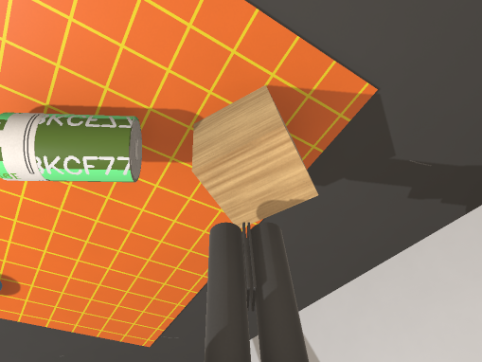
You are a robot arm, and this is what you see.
What's the forward offset of the battery from the fingertips along the tool axis in centimetres? Leave out the unit.

2.6

With 4cm more along my pointing direction, would I still be short of point (21,240)? Reply YES or NO.

YES

Identify whether the battery is left or right of the gripper in the image.

left

Lateral offset direction of point (393,95) relative to the TCP: left or right?

right

